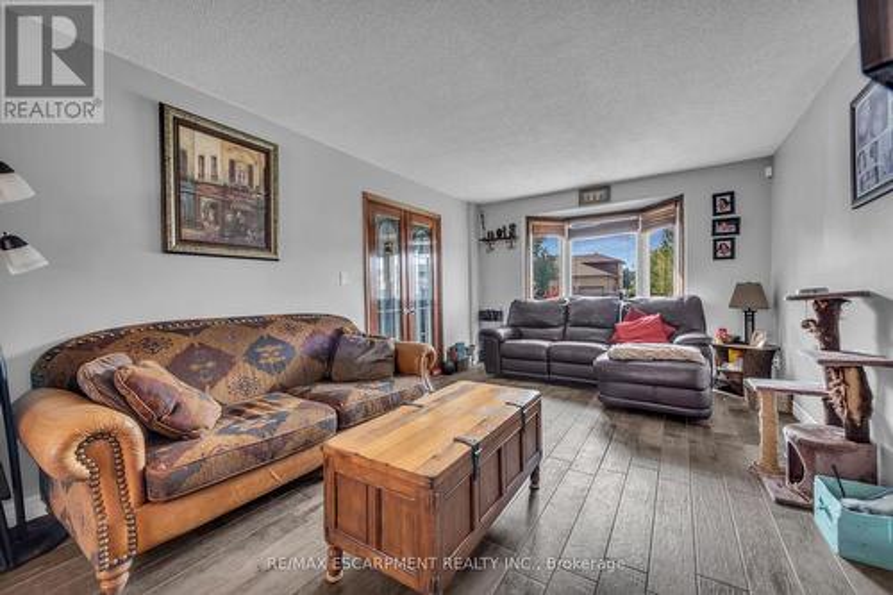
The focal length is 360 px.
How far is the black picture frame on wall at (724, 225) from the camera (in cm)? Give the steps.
Edges: (711, 227), (740, 225)
True size ≈ 32.5 cm
Size in pixels = √((740 - 711)² + (227 - 225)²) = 29 px
Distance = focal length · true size / size in pixels = 360 · 32.5 / 29 = 403.4 cm
